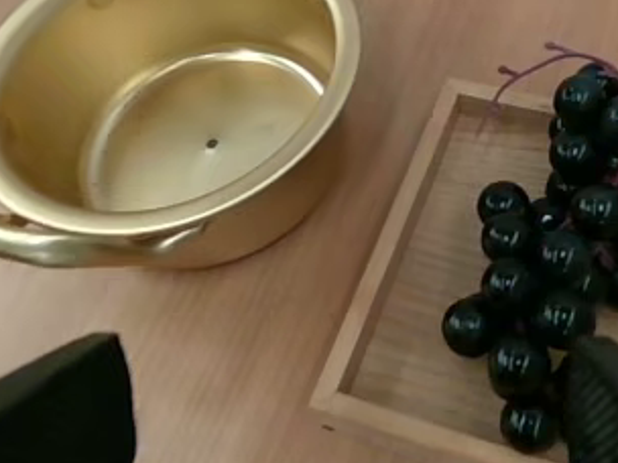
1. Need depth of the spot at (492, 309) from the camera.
The distance from the camera to the spot at (492, 309) is 26.9 cm.
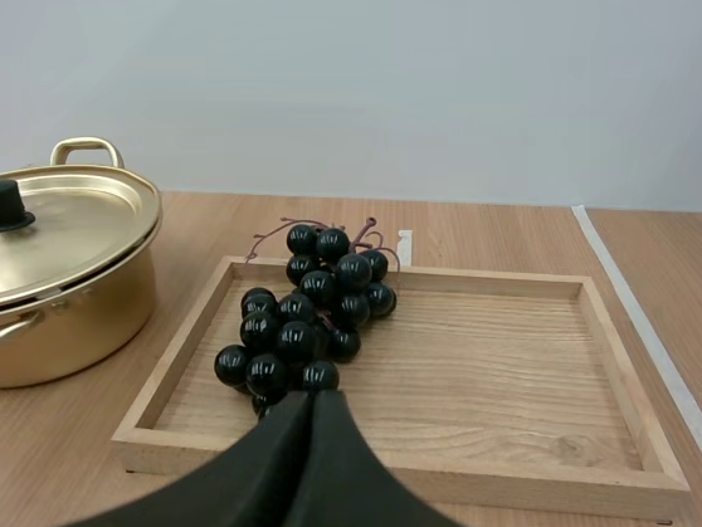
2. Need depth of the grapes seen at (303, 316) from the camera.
The distance from the camera to the grapes seen at (303, 316) is 25.4 cm.
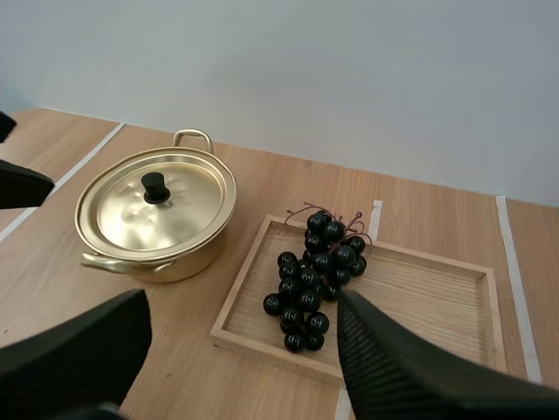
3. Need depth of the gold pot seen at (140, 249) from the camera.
The distance from the camera to the gold pot seen at (140, 249) is 31.8 cm.
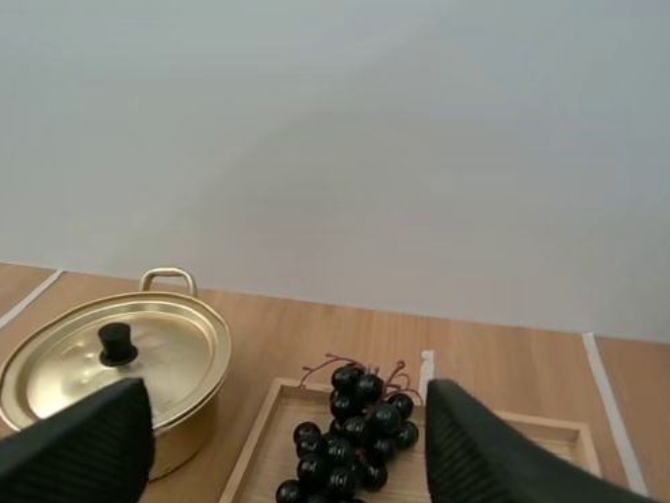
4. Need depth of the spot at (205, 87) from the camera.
The distance from the camera to the spot at (205, 87) is 48.7 cm.
